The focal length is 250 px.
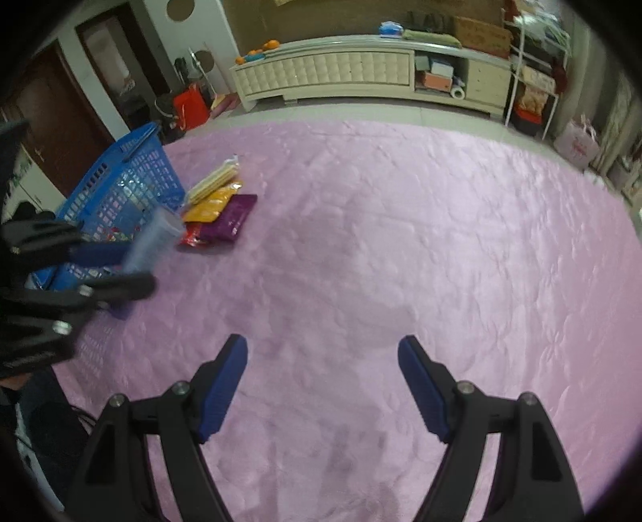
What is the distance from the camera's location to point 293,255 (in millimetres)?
231

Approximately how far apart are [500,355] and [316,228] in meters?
0.207

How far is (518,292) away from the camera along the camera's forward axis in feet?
0.558

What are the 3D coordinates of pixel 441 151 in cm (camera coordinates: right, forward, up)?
(16.1, 26.7, 16.1)

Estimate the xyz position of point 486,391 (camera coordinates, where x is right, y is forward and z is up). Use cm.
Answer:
(12.9, 14.2, -9.1)

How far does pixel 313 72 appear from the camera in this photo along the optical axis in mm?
1062

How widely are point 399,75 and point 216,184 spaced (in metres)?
1.312

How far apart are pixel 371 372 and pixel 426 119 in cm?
131.9

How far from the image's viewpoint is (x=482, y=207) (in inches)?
8.58

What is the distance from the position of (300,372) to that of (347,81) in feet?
4.899

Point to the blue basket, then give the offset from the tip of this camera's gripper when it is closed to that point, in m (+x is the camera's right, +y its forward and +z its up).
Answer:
[120,181], offset (-0.217, 0.057, 0.137)

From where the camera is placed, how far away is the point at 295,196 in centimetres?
26.9

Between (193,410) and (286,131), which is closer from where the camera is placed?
(193,410)

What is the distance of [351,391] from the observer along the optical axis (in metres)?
0.167

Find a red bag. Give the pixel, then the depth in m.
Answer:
[191, 109], 1.358 m

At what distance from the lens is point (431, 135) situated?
28.6 cm

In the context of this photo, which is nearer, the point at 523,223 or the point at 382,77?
the point at 523,223

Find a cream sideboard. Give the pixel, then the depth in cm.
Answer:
[361,76], 103.5 cm

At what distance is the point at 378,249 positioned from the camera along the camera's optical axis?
218 mm

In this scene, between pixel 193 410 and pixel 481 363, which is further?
pixel 481 363
